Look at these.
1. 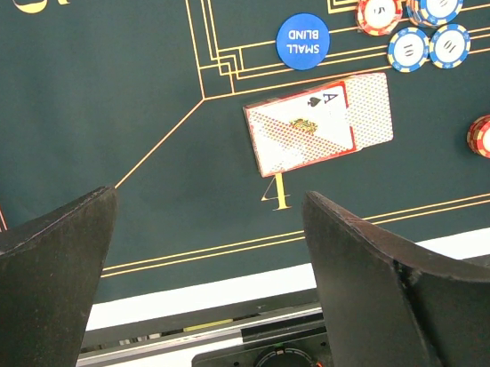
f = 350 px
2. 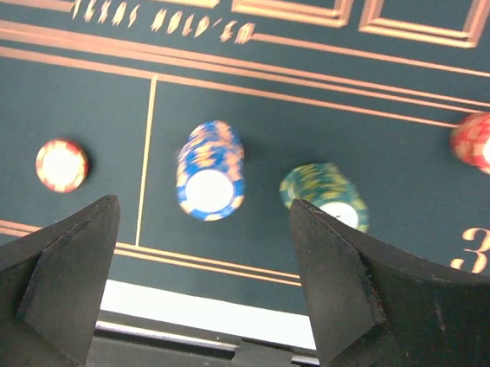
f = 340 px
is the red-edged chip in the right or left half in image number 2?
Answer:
Left.
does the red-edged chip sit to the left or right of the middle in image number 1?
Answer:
Right.
